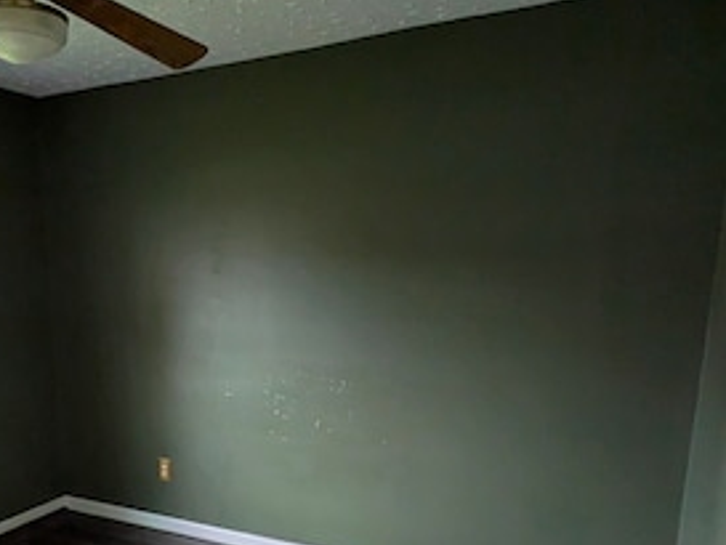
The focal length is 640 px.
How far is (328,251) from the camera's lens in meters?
2.93

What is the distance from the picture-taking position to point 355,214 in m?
2.89

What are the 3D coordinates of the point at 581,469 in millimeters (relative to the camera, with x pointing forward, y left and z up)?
(2711, -779, -771)

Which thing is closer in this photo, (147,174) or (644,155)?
(644,155)

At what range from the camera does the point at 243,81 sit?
2997 mm

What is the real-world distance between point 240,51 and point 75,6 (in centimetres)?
133

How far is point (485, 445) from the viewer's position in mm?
2789

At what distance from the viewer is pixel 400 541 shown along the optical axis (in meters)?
2.87

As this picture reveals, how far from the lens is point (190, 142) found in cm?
308

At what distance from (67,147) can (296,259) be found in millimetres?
1428

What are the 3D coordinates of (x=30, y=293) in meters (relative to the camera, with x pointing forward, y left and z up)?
(3.21, 1.83, -0.10)

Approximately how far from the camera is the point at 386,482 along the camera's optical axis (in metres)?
2.88

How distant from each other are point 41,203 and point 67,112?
0.51 m

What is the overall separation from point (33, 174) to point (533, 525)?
295cm

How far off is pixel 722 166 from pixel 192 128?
2018 millimetres

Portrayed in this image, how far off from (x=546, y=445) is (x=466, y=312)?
0.60m

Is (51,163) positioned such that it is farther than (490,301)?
Yes

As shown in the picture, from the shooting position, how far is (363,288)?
289 centimetres

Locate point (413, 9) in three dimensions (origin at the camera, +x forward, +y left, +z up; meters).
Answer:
(2.59, -0.12, 0.93)

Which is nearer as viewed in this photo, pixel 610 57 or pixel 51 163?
pixel 610 57

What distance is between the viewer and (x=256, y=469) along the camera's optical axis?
304 centimetres
